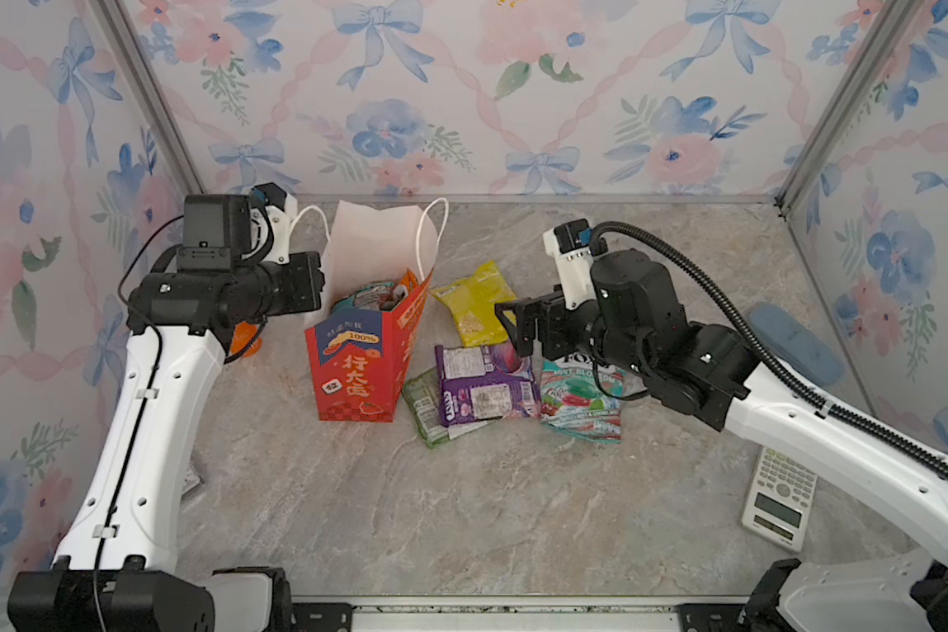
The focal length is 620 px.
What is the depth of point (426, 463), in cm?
89.9
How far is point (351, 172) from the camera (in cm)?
122.3
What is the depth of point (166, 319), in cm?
49.6
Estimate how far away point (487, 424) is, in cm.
93.5
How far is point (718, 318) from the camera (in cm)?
106.2
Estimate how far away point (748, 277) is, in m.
1.116
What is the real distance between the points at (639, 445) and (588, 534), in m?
0.155
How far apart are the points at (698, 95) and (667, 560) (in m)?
0.764
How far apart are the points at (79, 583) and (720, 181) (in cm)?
120.6
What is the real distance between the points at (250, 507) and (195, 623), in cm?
45.0
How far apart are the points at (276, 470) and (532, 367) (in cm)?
41.4
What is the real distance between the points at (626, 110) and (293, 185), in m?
0.664
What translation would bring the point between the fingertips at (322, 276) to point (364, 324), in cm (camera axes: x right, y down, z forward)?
5.5, 5.9, -1.4
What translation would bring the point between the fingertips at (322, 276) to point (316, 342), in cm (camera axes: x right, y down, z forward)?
0.2, 7.8, -4.0
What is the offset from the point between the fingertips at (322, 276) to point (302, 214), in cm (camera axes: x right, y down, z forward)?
-0.9, -7.3, -6.4
